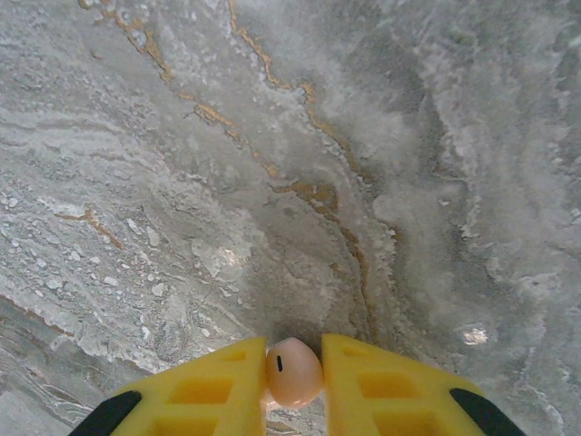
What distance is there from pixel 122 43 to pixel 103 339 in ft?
0.299

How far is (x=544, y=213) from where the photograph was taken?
0.220ft

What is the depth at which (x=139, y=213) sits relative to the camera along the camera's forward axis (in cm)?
9.1

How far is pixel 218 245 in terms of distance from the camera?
0.089 m

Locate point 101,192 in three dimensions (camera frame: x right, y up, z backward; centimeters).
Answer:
(-4.9, 0.7, -9.1)

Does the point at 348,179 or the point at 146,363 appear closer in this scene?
the point at 348,179

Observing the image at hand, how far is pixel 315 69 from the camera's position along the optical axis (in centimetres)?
6.7

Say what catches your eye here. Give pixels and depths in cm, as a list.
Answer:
- marble bench (182, 182): 8.4 cm

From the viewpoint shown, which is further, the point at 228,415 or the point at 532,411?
the point at 532,411

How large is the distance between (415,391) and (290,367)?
0.031 metres

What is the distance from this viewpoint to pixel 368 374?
71 mm

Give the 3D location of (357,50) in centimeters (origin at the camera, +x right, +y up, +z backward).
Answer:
(1.2, 3.0, -6.4)

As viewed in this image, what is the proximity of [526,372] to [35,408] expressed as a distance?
178mm

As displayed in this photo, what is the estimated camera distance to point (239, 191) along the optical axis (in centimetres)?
8.1

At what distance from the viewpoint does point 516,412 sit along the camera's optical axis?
87 mm

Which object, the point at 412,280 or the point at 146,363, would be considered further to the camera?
the point at 146,363

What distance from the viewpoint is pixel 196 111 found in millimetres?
76
